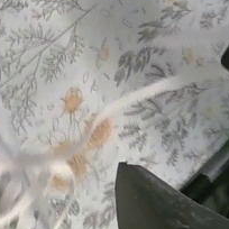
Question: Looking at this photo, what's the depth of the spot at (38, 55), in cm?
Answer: approximately 36.7 centimeters

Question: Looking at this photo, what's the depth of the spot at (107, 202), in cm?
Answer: approximately 44.0 centimeters

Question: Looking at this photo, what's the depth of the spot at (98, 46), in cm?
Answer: approximately 40.3 centimeters

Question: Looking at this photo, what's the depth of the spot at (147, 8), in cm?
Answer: approximately 43.0 centimeters

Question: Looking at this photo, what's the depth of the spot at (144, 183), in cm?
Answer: approximately 12.3 centimeters

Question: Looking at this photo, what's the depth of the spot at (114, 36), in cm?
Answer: approximately 41.3 centimeters

